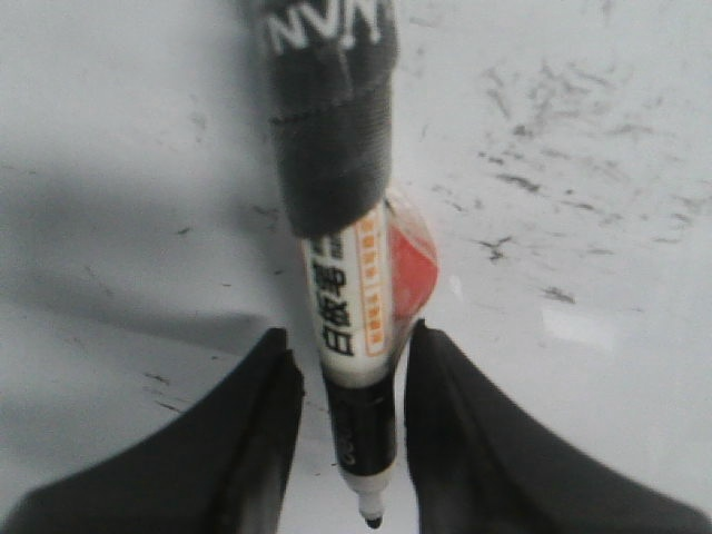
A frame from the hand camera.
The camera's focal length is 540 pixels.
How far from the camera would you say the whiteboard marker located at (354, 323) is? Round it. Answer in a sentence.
The distance from the camera to the whiteboard marker located at (354, 323) is 0.10 metres.
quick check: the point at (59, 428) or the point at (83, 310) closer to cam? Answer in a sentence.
Between the point at (59, 428) and the point at (83, 310), the one that comes first in depth is the point at (83, 310).
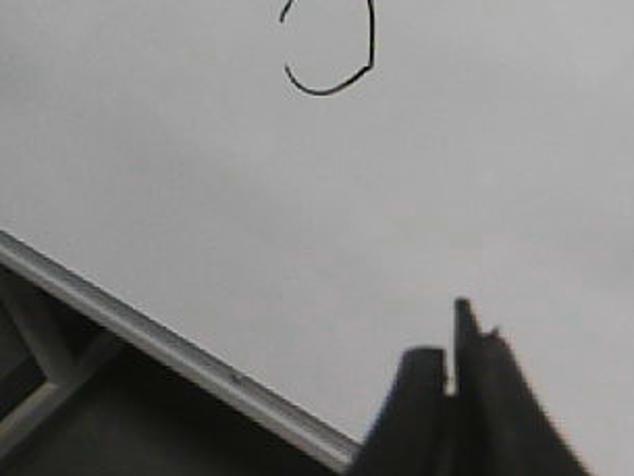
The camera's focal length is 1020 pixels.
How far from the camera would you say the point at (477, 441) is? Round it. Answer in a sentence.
The distance from the camera to the point at (477, 441) is 0.09 metres.
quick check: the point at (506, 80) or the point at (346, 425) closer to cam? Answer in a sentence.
Between the point at (506, 80) and the point at (346, 425), the one that comes first in depth is the point at (506, 80).
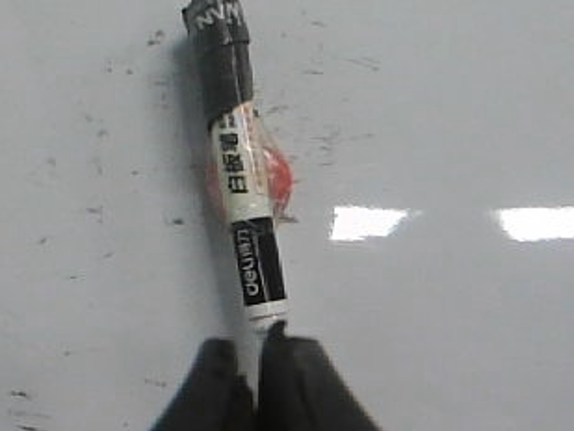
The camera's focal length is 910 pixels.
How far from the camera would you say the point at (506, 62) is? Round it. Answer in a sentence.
The distance from the camera to the point at (506, 62) is 0.33 metres.
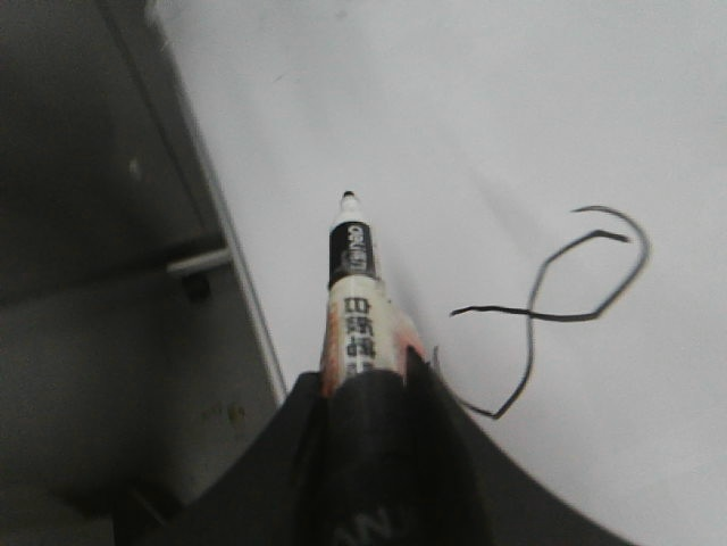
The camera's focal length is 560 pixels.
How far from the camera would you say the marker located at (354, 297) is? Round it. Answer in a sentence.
The distance from the camera to the marker located at (354, 297) is 0.15 metres.
